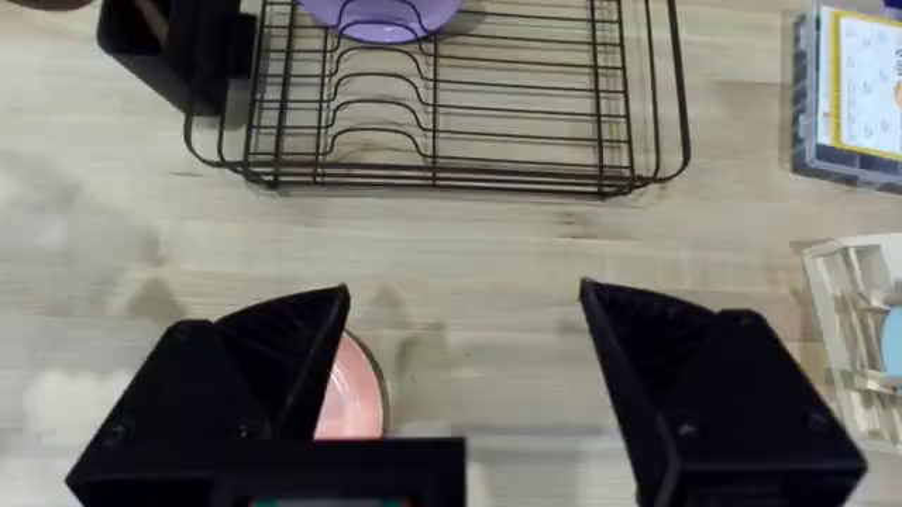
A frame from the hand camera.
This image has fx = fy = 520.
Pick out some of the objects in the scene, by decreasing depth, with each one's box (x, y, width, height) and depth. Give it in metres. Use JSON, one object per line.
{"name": "black wire dish rack", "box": [185, 0, 506, 197], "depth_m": 0.527}
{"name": "pink plate", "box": [314, 332, 71, 107], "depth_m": 0.443}

